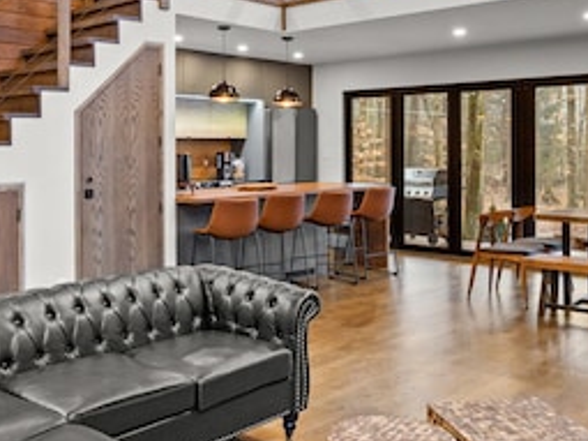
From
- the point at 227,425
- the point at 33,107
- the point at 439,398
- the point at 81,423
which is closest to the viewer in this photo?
the point at 81,423

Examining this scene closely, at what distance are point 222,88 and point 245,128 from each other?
2182 mm

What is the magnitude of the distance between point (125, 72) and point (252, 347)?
299cm

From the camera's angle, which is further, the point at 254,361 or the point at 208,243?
the point at 208,243

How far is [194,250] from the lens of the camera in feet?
21.0

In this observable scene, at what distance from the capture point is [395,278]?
741 centimetres

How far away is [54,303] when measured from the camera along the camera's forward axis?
2980 millimetres

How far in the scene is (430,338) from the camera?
16.7 ft

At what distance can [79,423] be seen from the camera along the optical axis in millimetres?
2421

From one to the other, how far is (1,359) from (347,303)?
380 centimetres

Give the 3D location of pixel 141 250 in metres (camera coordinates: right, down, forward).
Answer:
(-1.25, 0.23, 5.64)

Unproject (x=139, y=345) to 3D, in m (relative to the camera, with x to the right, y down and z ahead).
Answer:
(-0.72, 0.57, 3.24)

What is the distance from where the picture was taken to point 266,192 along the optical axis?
6511mm

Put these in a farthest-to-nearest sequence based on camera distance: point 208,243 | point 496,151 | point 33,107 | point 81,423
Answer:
point 496,151 → point 208,243 → point 33,107 → point 81,423

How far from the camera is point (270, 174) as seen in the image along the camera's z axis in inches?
367

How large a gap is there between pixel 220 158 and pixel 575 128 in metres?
4.20

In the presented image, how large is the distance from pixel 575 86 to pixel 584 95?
14 cm

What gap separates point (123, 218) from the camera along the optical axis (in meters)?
5.46

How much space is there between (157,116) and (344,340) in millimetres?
2308

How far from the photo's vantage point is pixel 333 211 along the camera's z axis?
6.66 metres

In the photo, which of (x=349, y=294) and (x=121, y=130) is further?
(x=349, y=294)

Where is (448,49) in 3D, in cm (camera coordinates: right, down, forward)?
(189, -212, 862)

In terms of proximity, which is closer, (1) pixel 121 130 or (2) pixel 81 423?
(2) pixel 81 423
